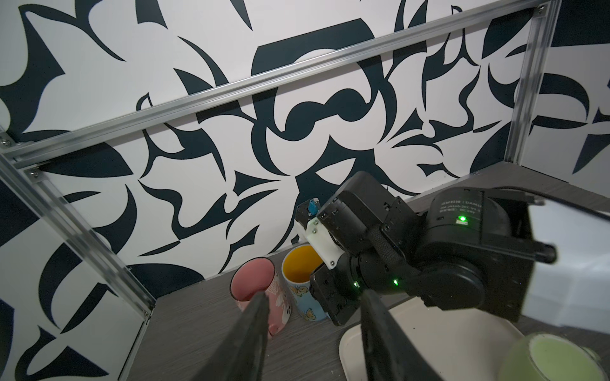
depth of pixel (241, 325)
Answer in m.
Approx. 0.070 m.
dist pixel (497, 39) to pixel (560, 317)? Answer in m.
Approx. 0.691 m.
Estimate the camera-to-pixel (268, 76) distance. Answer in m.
Approx. 0.430 m.
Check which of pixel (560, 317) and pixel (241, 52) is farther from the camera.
Pixel (241, 52).
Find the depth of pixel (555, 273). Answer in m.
Approx. 0.119 m.
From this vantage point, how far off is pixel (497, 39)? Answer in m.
Approx. 0.558 m.
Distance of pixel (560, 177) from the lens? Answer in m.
Approx. 0.625 m.
